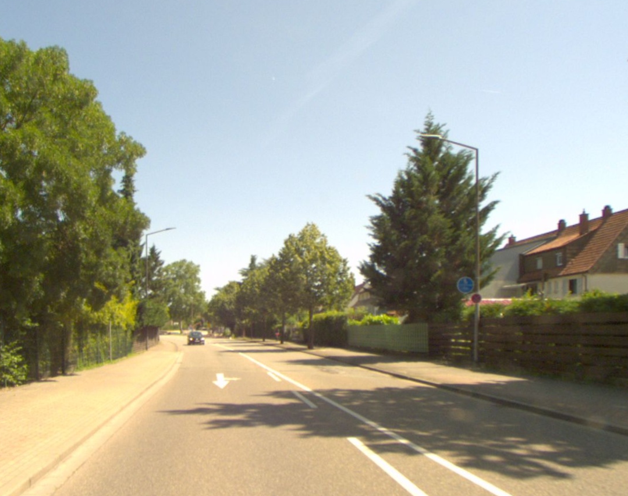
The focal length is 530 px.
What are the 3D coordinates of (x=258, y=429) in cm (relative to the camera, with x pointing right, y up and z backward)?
(-93, -294, -825)

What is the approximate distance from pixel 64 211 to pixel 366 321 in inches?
971

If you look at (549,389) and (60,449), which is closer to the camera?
(60,449)

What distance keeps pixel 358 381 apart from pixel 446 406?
5.54 metres

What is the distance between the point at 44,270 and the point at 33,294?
93 cm

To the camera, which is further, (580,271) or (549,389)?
(580,271)

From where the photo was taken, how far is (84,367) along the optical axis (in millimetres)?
18659

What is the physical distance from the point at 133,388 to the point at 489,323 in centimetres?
1317

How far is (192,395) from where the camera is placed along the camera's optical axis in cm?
1268

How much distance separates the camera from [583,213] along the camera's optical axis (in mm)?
52861

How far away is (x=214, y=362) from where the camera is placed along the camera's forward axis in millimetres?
25186

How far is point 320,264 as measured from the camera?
119 feet

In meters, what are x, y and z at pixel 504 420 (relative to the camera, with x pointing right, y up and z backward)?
(3.39, -3.22, -10.14)

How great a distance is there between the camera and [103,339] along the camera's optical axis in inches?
872

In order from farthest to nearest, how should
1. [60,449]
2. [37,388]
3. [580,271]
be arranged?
[580,271]
[37,388]
[60,449]

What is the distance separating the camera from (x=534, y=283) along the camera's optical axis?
5328 centimetres

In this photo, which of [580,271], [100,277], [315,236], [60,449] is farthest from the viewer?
[580,271]

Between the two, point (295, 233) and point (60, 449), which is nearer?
point (60, 449)

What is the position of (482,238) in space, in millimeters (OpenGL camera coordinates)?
(6966, 183, -25112)

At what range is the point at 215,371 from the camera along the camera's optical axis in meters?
20.0

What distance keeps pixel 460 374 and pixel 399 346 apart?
1107cm

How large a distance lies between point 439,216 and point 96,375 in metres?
15.2

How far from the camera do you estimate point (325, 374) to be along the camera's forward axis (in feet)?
62.9
